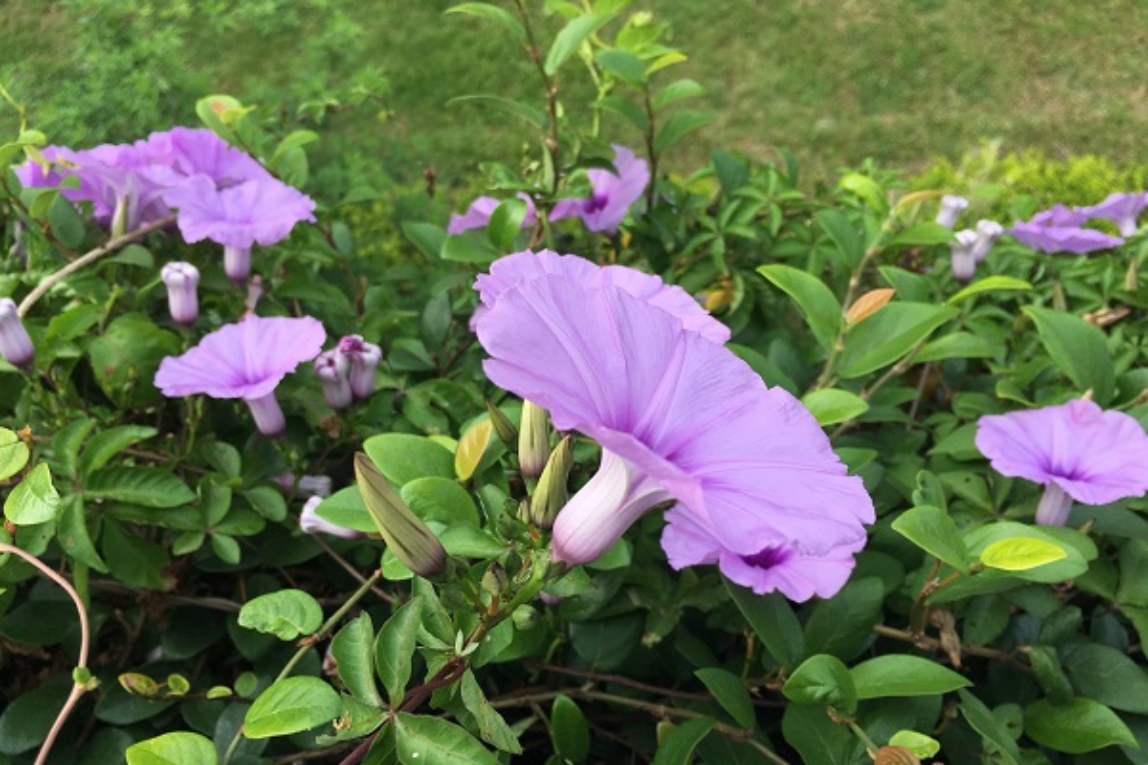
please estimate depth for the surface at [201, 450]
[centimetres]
It's about 49.0 cm away.
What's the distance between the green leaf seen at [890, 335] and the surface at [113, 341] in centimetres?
Straight line: 24.2 cm.
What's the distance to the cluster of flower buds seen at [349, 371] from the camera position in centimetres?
About 49.3 cm.
